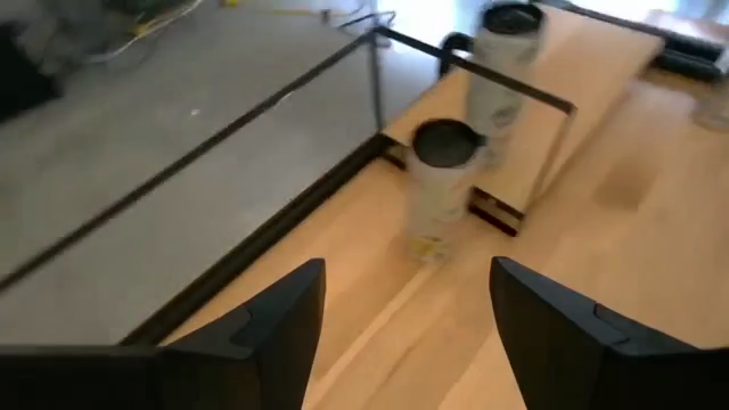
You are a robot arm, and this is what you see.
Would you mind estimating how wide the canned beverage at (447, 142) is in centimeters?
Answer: about 5.0 centimetres
